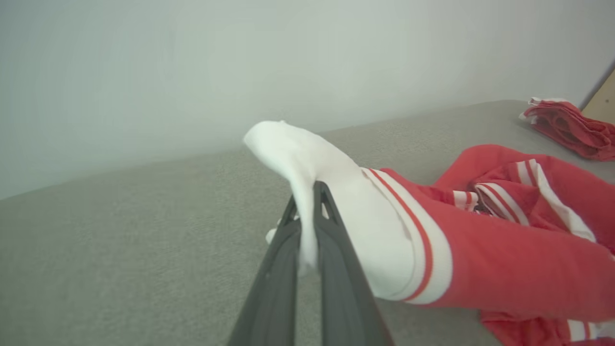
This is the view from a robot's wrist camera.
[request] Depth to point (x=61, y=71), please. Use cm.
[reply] 31.7
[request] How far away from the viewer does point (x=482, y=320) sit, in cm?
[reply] 16.9
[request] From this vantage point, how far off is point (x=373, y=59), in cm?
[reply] 48.1
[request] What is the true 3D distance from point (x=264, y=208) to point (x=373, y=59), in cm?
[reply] 39.9
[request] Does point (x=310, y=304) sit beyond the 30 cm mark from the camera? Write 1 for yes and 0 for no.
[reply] 0
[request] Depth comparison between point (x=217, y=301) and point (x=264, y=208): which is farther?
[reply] point (x=264, y=208)
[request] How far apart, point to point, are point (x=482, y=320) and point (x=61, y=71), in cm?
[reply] 56.9
